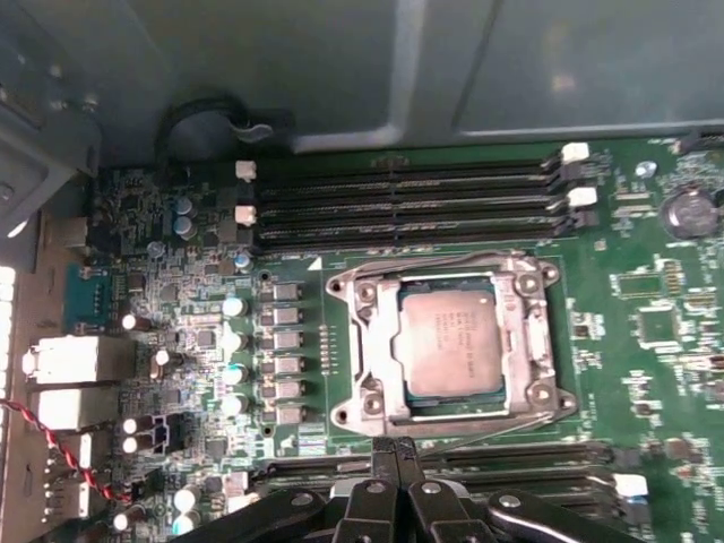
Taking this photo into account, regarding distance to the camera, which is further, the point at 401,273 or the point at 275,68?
the point at 401,273

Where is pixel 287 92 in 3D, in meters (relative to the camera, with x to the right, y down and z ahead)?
(-0.029, -0.071, 0.171)

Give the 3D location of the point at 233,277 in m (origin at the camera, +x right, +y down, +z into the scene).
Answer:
(-0.058, 0.000, 0.201)

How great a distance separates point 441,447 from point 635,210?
0.138 meters

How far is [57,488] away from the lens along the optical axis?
6.76 inches

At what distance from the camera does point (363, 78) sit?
0.540 ft

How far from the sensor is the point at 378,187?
0.204 m

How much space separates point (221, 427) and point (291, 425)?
0.098ft

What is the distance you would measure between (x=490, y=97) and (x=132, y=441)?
0.648 feet

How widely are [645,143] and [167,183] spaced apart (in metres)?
0.225

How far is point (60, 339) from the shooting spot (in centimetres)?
16.8

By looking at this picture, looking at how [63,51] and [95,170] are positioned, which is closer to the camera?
[63,51]

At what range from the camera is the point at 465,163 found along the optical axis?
20.5 centimetres

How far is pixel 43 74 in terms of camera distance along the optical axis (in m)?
0.141

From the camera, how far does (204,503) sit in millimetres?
184

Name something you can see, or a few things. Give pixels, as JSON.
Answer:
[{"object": "red-and-black wire", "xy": [69, 457]}]

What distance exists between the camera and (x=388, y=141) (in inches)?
8.21
